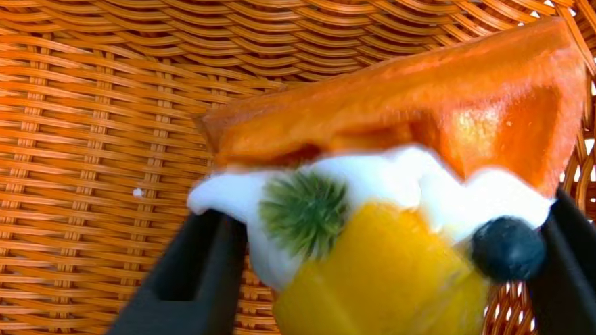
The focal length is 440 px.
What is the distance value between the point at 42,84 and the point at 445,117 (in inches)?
6.29

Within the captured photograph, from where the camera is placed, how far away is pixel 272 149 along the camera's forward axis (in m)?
0.094

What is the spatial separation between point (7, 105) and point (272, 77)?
0.330 ft

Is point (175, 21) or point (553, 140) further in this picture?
point (175, 21)

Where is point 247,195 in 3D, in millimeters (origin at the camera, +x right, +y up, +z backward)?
(-10, -6, -94)

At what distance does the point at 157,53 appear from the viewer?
7.04 inches

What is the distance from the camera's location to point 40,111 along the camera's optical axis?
0.583 ft

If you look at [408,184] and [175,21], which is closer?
[408,184]

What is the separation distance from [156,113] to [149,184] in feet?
0.093

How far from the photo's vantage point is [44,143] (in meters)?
0.178

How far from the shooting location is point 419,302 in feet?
0.243

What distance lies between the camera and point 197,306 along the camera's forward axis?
0.079 meters

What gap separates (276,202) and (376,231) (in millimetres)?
22

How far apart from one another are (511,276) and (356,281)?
0.092ft

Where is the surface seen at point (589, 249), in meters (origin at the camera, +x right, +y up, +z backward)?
(0.060, -0.017, -0.084)

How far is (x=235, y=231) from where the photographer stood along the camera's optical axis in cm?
9.9

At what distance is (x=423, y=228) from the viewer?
0.077 meters

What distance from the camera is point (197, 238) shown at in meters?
0.097

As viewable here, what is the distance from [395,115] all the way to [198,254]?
5.0 centimetres

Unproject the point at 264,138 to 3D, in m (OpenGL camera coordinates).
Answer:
(-0.007, 0.006, -0.096)
